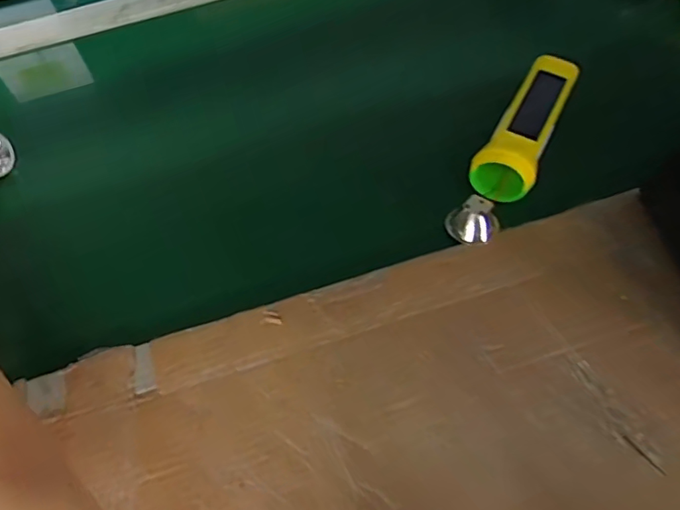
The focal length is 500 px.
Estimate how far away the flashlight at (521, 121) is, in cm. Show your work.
Edge pixels: (560, 57), (489, 200)
True size ≈ 14.5 cm
Apparent size = √((560 − 489)² + (200 − 57)²) = 160 px
Depth = focal length × true size / apparent size = 500 × 14.5 / 160 = 45.3 cm
